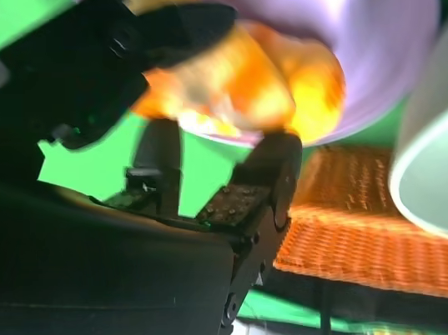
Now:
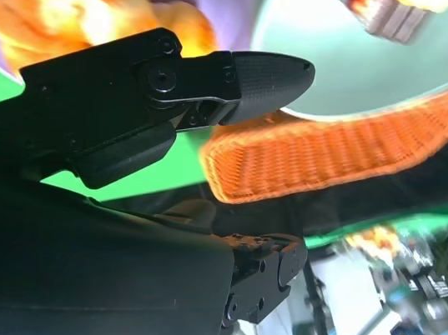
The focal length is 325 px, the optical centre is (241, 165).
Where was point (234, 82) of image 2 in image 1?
moved
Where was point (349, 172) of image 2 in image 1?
[420, 282]
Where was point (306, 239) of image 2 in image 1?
[332, 320]
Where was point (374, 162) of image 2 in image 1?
out of view
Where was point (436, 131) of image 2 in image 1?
out of view
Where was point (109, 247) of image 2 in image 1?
on the gripper
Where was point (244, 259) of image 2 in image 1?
on the gripper
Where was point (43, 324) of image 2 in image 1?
on the gripper
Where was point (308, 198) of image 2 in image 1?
hidden
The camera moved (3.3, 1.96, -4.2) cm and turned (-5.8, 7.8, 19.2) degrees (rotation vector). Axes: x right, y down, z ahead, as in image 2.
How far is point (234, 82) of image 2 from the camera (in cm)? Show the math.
Same point in image 1: it moved, so can't triangulate
Depth ≈ 9.1 cm
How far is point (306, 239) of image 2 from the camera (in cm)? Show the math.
Same point in image 1: (332, 320)
Lens distortion: small
Corrected for the turn = (332, 320) rotated by (5.8, -7.8, -19.2) degrees = (321, 249)
Parallax in x = 321 − 306 = 15 px
Pixels from centre = 321 − 241 = 80 px
Depth = (focal length × move right − pixels from centre × move ahead) / parallax = (325 × 3.3 − 80 × (-4.2)) / 15 = (1072.5 − (-336)) / 15 = 1408.5 / 15 = 93.9 cm
